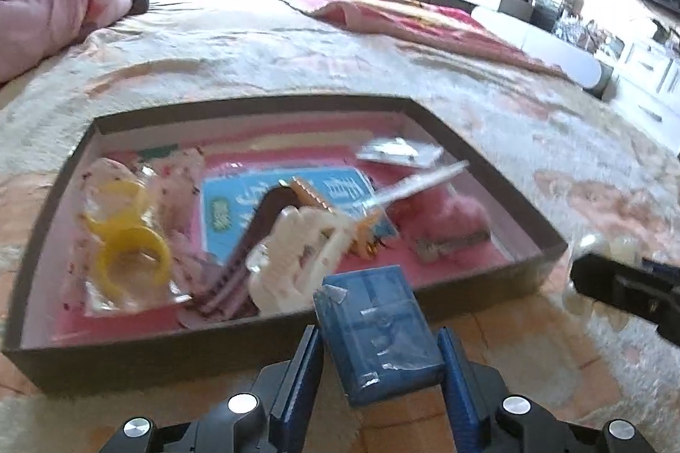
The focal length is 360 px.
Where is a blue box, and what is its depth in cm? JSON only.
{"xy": [376, 332], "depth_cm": 10.5}
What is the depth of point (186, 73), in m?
0.39
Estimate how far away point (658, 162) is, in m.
0.59
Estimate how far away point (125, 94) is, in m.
0.33
